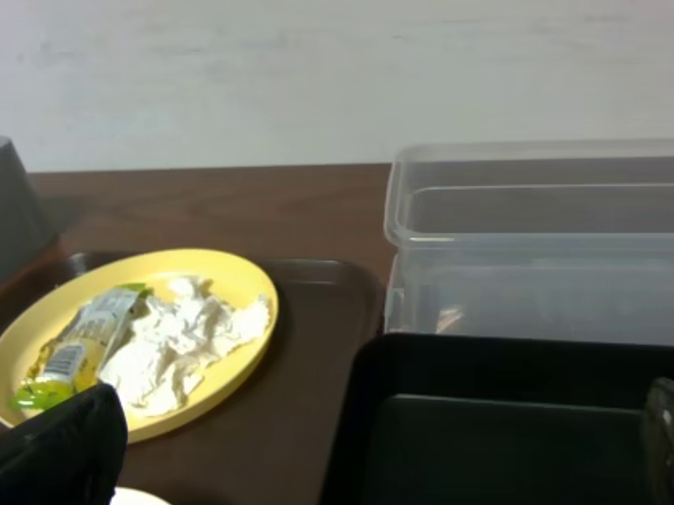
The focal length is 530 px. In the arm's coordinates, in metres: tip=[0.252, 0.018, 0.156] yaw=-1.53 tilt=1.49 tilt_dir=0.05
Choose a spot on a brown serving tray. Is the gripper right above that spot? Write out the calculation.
Brown serving tray: at (235, 466)
Where the gripper would land: below the picture
Gap right in the picture ≈ -0.087 m
Gap up in the picture ≈ 0.117 m
Picture right, in the arm's axes = (cos(yaw), sin(yaw)) = (cos(-1.53), sin(-1.53)) = (0.041, -0.999)
Picture up, in the arm's axes = (-sin(yaw), cos(yaw)) = (0.999, 0.041)
Move = gap right × picture right + gap up × picture up = -0.087 × (0.041, -0.999) + 0.117 × (0.999, 0.041) = (0.113, 0.092) m
Goal = tip + move = (0.252, 0.018) + (0.113, 0.092) = (0.365, 0.110) m
Distance to move = √(0.113² + 0.092²) = 0.146 m
Lined up (within 0.02 m)? 0.146 ≥ 0.02, so no
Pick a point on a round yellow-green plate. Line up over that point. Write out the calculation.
Round yellow-green plate: at (238, 277)
Where the gripper would land: below the picture
Gap right in the picture ≈ -0.117 m
Gap up in the picture ≈ 0.269 m
Picture right, in the arm's axes = (cos(yaw), sin(yaw)) = (cos(-1.53), sin(-1.53)) = (0.041, -0.999)
Picture up, in the arm's axes = (-sin(yaw), cos(yaw)) = (0.999, 0.041)
Move = gap right × picture right + gap up × picture up = -0.117 × (0.041, -0.999) + 0.269 × (0.999, 0.041) = (0.264, 0.128) m
Goal = tip + move = (0.252, 0.018) + (0.264, 0.128) = (0.516, 0.146) m
Distance to move = √(0.264² + 0.128²) = 0.293 m
Lined up before the move (within 0.02 m)? 0.293 ≥ 0.02, so no
